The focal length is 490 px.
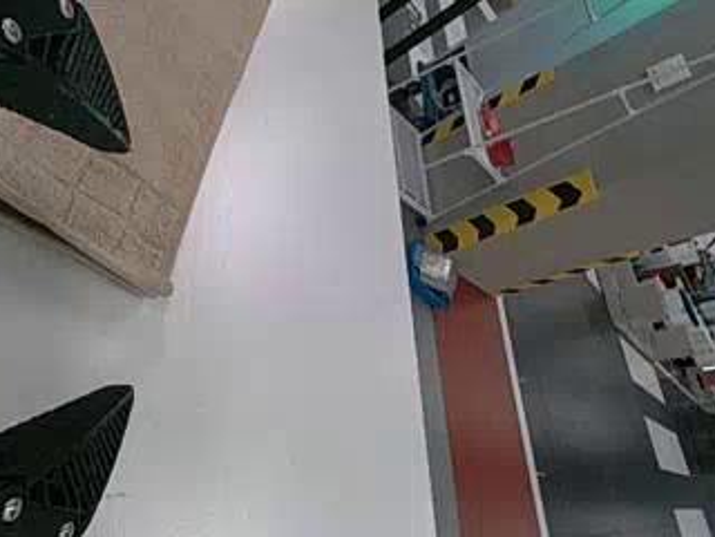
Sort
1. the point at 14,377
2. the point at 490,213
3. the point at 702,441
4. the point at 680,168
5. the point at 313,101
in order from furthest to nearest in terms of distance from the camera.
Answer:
1. the point at 702,441
2. the point at 490,213
3. the point at 680,168
4. the point at 313,101
5. the point at 14,377

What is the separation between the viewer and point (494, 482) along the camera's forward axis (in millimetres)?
2286

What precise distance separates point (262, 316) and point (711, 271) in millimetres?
11674

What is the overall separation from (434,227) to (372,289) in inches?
82.18

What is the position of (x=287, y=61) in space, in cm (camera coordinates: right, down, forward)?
(-6.6, -19.2, 44.4)

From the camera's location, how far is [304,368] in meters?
0.329

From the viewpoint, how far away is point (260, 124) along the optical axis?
15.03 inches

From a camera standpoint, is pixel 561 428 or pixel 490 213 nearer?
pixel 490 213

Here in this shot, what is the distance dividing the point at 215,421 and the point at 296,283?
4.81 inches

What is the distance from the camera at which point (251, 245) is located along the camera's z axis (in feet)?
1.077

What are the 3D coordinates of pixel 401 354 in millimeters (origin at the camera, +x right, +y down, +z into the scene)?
(37, 75, 427)

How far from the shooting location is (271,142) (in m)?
0.385

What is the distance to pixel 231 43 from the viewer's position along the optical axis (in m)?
0.381

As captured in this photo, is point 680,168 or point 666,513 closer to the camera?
point 680,168

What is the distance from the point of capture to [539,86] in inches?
93.65

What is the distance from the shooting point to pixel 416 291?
2.245 meters

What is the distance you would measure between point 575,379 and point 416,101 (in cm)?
252.2

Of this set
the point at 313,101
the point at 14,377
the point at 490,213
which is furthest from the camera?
the point at 490,213

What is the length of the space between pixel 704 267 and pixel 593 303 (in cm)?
559.5

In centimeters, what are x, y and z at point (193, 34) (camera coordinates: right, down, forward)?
(-12.2, -17.3, 34.8)

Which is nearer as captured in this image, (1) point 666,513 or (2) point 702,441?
(1) point 666,513

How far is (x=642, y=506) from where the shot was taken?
170.26 inches

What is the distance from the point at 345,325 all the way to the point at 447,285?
6.294 feet
